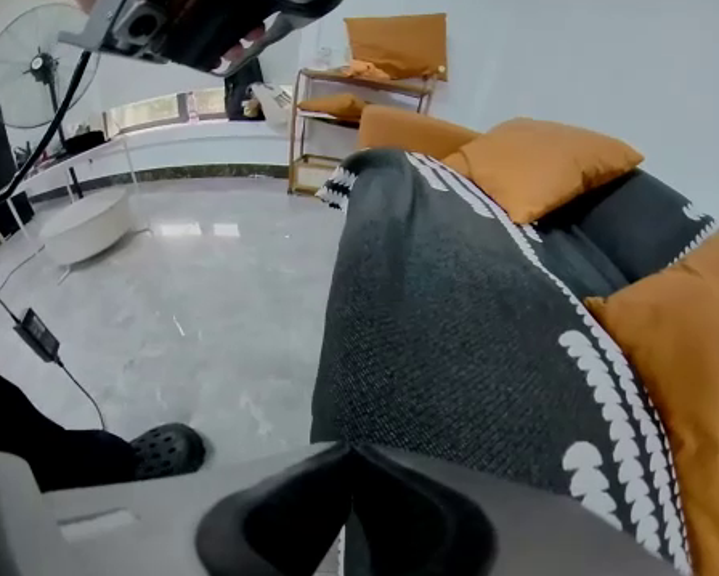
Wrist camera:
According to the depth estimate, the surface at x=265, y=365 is 0.569 m from the camera.
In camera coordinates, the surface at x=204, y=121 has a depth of 1.355 m.
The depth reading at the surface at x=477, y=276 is 0.276 m.
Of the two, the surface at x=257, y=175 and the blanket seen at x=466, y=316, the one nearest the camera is the blanket seen at x=466, y=316.
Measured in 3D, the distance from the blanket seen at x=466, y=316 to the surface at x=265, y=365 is 0.515 m.
